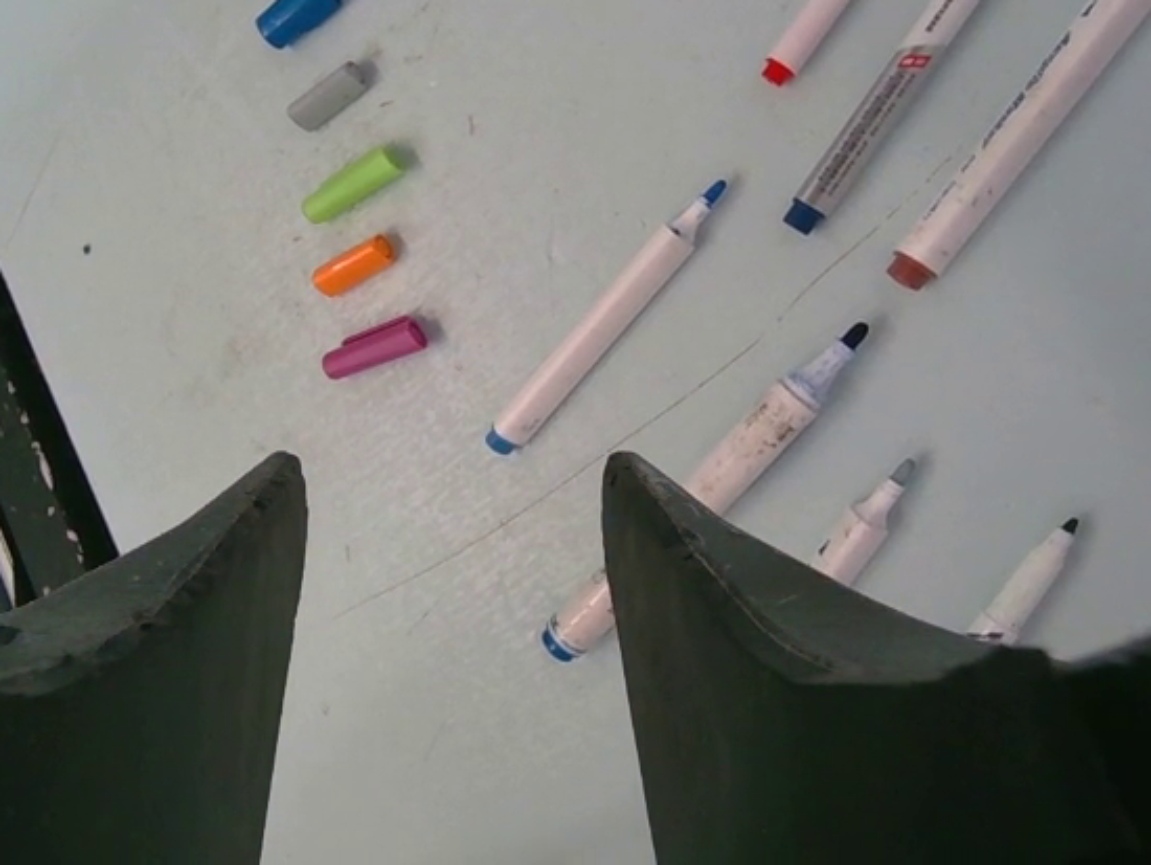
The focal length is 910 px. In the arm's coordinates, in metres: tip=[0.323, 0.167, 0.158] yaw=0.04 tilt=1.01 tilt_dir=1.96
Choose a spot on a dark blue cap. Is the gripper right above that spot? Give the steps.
Dark blue cap: at (302, 7)
Going straight down, the gripper lands at: (688, 432)
Offset right in the image ≈ -0.136 m
Offset up in the image ≈ 0.157 m
Image right, in the arm's axes = (cos(yaw), sin(yaw)) = (cos(0.04), sin(0.04)) = (0.999, 0.040)
Image up, in the arm's axes = (-sin(yaw), cos(yaw)) = (-0.040, 0.999)
Move = offset right × image right + offset up × image up = -0.136 × (0.999, 0.040) + 0.157 × (-0.040, 0.999) = (-0.142, 0.151) m
Goal = tip + move = (0.323, 0.167) + (-0.142, 0.151) = (0.181, 0.318) m
Distance to move = √((-0.142)² + 0.151²) = 0.207 m
Lined up (within 0.02 m)? 0.207 ≥ 0.02, so no
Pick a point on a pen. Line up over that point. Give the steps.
Pen: at (894, 91)
Going straight down, the gripper lands at: (688, 432)
Offset right in the image ≈ 0.061 m
Offset up in the image ≈ 0.094 m
Image right, in the arm's axes = (cos(yaw), sin(yaw)) = (cos(0.04), sin(0.04)) = (0.999, 0.040)
Image up, in the arm's axes = (-sin(yaw), cos(yaw)) = (-0.040, 0.999)
Move = offset right × image right + offset up × image up = 0.061 × (0.999, 0.040) + 0.094 × (-0.040, 0.999) = (0.057, 0.096) m
Goal = tip + move = (0.323, 0.167) + (0.057, 0.096) = (0.380, 0.263) m
Distance to move = √(0.057² + 0.096²) = 0.112 m
Lined up before moving (within 0.02 m)? 0.112 ≥ 0.02, so no
